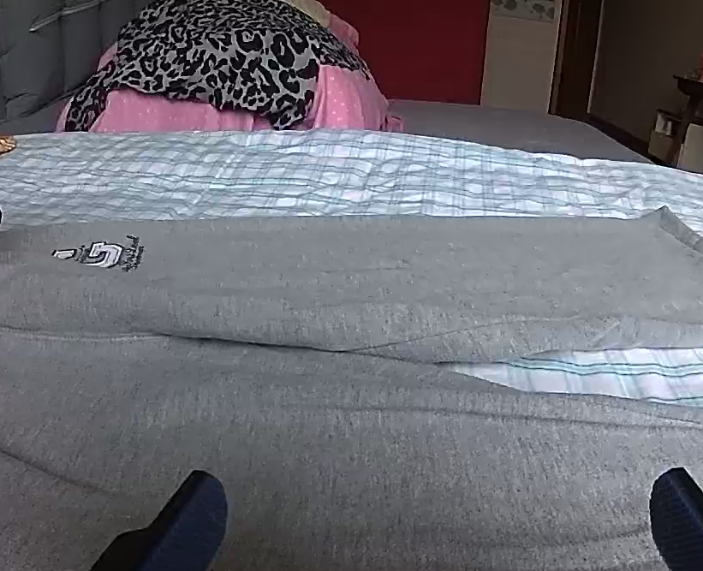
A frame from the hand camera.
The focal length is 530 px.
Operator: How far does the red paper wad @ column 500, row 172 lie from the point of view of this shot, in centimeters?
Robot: red paper wad not visible
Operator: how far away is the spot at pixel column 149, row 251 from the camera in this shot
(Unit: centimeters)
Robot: 42 cm
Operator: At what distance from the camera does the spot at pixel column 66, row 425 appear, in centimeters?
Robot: 22 cm
